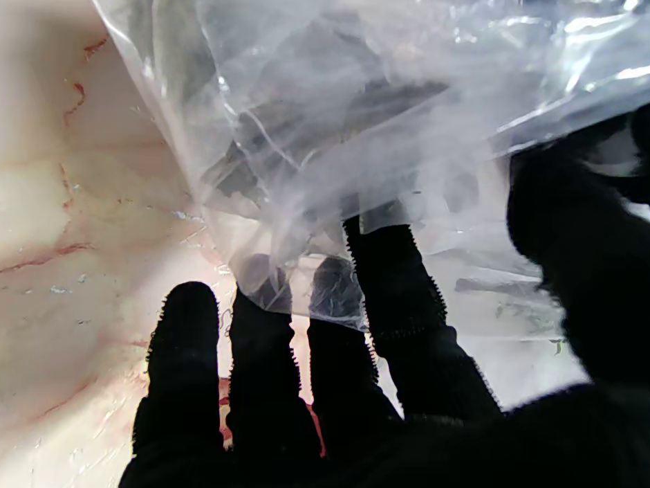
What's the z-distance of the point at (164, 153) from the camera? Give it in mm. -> I'd say 224 millimeters.
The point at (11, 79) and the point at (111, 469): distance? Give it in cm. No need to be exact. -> Around 20 centimeters, point to point.
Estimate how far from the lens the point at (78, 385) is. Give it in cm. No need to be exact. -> It's 19 centimeters away.
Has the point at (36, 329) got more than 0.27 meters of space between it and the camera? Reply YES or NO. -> NO
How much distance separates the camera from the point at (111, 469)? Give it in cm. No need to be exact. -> Close to 21 centimeters.
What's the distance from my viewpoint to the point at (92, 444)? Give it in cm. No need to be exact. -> About 20 centimeters from the camera.
